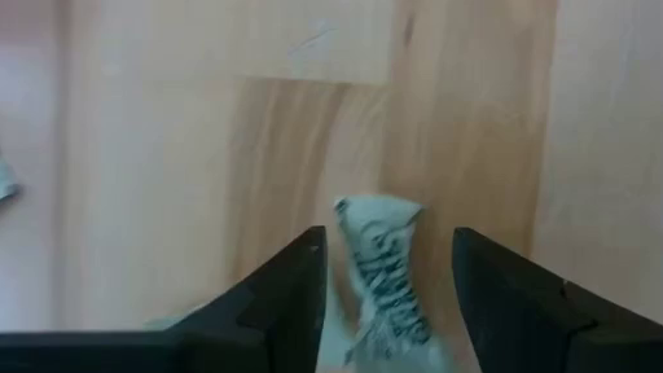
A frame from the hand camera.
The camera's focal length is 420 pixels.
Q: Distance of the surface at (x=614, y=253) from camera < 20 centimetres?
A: yes
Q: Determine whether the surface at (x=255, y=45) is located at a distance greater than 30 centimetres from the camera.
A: no
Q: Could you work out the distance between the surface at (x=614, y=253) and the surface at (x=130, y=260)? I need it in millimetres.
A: 140 millimetres
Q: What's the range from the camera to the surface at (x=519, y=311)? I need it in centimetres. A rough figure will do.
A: 7 centimetres
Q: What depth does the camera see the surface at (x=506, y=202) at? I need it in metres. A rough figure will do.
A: 0.11 metres
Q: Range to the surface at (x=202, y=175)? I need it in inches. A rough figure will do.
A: 5 inches
